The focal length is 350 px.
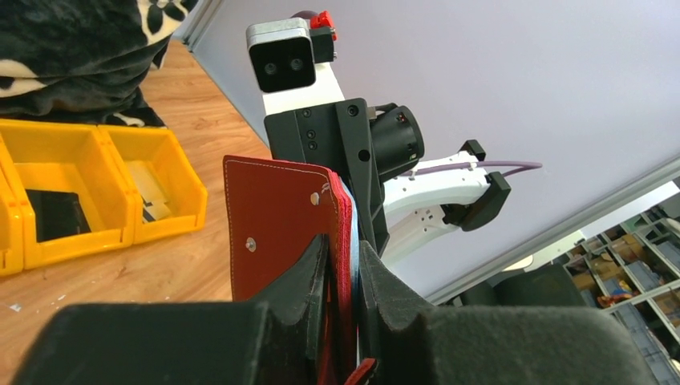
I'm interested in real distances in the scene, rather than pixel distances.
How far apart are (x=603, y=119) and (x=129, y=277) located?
3.011 ft

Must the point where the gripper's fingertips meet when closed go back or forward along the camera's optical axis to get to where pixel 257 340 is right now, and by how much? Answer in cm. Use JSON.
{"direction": "back", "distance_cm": 11.6}

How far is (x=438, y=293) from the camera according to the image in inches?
38.15

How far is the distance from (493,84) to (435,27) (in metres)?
0.184

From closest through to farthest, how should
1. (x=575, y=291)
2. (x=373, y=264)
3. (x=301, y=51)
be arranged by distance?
1. (x=373, y=264)
2. (x=301, y=51)
3. (x=575, y=291)

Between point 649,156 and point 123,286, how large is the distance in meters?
0.986

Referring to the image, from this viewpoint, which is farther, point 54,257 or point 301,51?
point 54,257

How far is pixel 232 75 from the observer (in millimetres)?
1001

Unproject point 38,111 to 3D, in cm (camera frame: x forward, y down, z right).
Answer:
(48.8, -12.0, -43.8)

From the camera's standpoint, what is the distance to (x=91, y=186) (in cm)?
50.7

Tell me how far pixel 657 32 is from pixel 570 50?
0.138 metres

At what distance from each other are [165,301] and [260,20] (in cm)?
75.1

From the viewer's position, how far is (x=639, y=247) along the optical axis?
15.576 ft

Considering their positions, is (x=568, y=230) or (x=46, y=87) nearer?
(x=46, y=87)

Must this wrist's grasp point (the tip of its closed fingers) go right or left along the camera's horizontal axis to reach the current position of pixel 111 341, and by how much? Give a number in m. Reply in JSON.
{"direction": "left", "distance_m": 0.021}

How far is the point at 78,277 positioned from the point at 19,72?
0.882 feet

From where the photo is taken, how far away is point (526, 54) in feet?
2.390

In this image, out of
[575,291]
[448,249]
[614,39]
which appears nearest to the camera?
[614,39]

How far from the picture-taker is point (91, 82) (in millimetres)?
499

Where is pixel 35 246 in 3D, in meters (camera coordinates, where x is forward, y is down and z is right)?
(0.388, 0.057, -0.352)

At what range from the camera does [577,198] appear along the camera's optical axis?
0.776m

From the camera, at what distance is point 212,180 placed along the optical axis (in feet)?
2.352

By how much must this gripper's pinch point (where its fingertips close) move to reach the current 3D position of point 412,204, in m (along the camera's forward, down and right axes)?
(0.280, -0.008, 0.083)

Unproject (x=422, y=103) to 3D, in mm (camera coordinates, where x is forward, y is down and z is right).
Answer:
(836, -225, 184)

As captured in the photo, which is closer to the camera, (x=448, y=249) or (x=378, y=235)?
(x=378, y=235)

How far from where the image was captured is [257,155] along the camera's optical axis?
0.883 meters

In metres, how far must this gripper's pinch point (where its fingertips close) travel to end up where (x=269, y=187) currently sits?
0.040
